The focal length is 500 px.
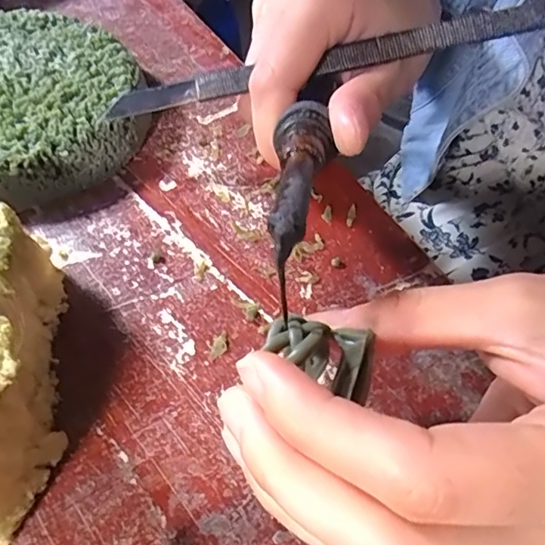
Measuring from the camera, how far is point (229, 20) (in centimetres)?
85.8

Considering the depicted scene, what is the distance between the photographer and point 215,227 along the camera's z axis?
0.641 ft

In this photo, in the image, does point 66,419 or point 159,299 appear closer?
point 66,419

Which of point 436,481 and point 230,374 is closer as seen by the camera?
point 436,481

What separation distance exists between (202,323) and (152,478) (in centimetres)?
5.1

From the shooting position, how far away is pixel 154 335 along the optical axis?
169 mm

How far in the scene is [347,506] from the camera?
0.095 m

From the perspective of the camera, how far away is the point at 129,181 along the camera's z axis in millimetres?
207

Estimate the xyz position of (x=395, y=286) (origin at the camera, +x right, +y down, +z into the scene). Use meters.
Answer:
(0.046, 0.005, 0.185)

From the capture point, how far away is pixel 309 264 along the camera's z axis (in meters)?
0.187

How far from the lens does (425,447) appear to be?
89 millimetres

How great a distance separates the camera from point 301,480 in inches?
3.90

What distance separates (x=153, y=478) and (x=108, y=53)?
6.78 inches

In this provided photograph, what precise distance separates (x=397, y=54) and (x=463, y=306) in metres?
0.102

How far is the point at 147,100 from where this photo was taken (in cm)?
18.8

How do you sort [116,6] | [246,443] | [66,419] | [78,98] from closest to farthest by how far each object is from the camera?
[246,443] → [66,419] → [78,98] → [116,6]

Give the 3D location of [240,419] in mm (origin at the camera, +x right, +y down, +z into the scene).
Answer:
(-7, 32, 109)

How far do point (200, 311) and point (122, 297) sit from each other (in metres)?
0.028

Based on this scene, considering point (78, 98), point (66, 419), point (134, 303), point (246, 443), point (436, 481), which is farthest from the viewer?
point (78, 98)

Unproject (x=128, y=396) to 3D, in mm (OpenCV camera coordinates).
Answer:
(-45, 39, 156)

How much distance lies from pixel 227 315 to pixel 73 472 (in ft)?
0.218

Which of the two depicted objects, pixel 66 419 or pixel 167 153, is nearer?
pixel 66 419

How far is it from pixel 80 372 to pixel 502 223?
267 millimetres
